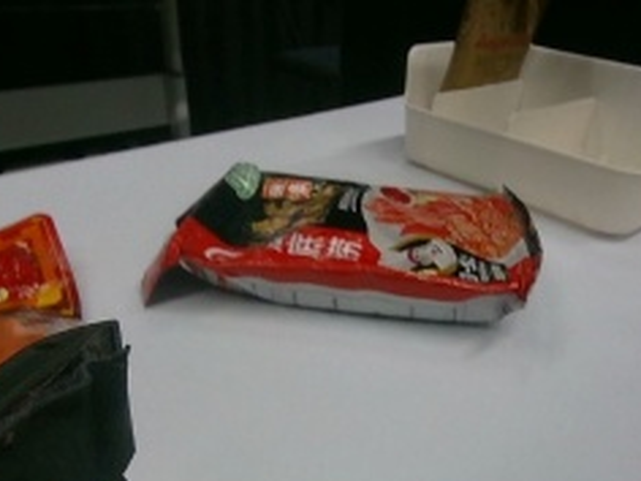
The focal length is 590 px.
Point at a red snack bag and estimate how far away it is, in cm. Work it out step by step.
Position in the image: (300, 240)
Endpoints: (175, 232), (538, 254)
Span in the image = sqrt((538 - 175)**2 + (254 - 232)**2) = 364 px
Physical span ~ 19.6 cm
Distance = focal length * physical span / span in the image = 590 * 19.6 / 364 = 31.8 cm
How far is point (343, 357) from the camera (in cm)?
28.7
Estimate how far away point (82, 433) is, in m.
0.07
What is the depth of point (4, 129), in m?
1.57
